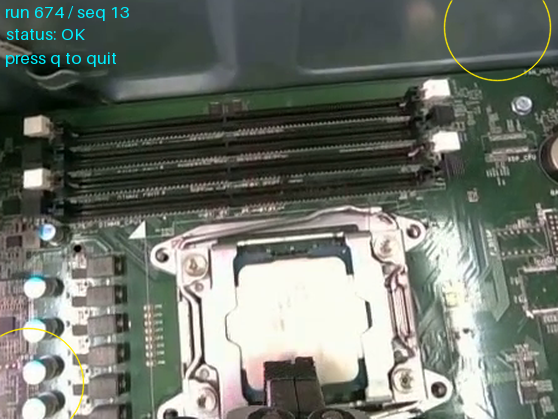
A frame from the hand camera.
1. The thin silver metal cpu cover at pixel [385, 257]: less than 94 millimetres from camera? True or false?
false
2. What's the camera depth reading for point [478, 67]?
approximately 201 millimetres
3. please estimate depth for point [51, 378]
approximately 174 millimetres
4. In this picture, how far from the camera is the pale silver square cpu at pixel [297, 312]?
approximately 174 millimetres
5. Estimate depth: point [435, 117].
approximately 180 millimetres
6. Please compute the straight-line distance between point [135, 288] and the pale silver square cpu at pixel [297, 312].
approximately 60 millimetres
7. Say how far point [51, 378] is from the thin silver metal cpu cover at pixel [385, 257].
approximately 126 millimetres
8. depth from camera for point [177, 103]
approximately 194 millimetres
